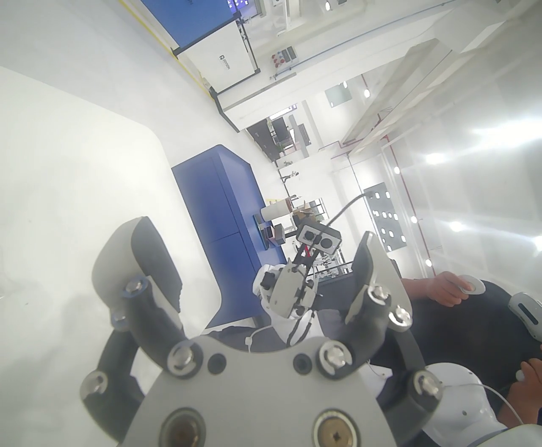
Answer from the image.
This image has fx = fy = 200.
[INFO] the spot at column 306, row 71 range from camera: 12.5 ft.
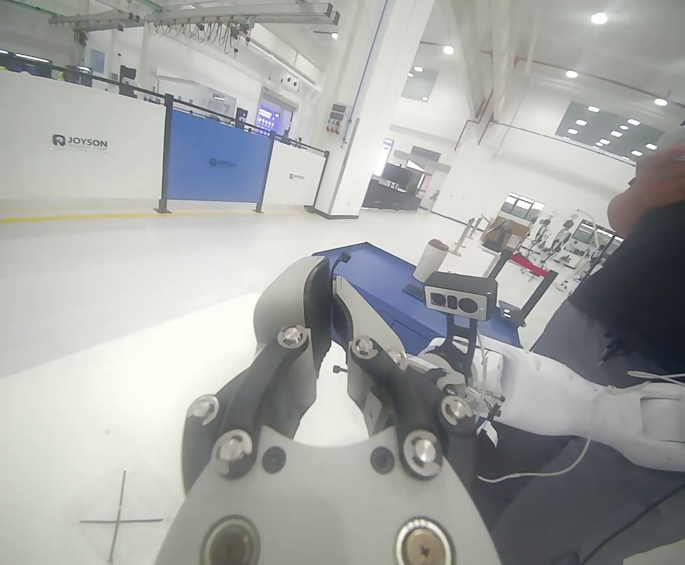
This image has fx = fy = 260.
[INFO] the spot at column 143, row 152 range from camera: 7.8 ft.
